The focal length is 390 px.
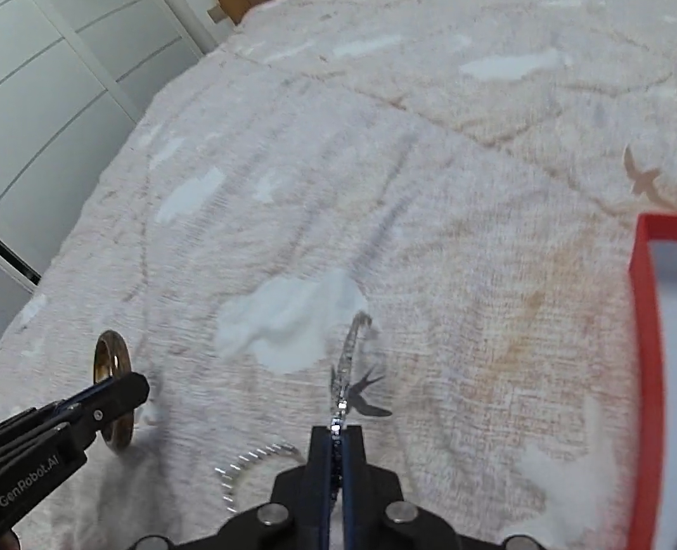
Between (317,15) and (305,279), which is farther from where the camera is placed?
(317,15)

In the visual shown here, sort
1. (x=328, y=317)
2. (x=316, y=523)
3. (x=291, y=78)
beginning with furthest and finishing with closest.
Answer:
(x=291, y=78) → (x=328, y=317) → (x=316, y=523)

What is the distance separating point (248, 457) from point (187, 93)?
3.062 ft

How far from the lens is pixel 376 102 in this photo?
14.21 inches

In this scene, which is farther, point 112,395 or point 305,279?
point 305,279

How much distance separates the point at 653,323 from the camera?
0.103m

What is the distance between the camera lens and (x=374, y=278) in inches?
8.10

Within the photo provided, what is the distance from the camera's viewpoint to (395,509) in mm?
73

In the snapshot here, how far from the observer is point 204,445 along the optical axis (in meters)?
0.186

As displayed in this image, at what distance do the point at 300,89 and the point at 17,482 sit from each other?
514mm

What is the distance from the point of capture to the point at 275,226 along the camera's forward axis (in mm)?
280

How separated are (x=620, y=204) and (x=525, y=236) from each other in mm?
61

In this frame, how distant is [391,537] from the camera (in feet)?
0.219

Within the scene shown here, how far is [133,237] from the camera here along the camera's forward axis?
1.382 ft

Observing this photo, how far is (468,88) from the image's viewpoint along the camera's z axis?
31.6cm

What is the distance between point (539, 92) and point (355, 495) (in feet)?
1.071

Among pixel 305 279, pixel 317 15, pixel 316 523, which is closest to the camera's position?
pixel 316 523

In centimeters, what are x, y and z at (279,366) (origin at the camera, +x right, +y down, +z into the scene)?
(-3.0, 4.7, 19.5)

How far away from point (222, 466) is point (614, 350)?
7.49 inches

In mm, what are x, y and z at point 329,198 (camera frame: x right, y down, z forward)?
(-6, -55, 274)

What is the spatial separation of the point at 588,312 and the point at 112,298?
0.387m

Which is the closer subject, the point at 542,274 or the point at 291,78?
the point at 542,274

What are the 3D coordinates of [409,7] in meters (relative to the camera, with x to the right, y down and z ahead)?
(0.135, -0.531, 0.624)
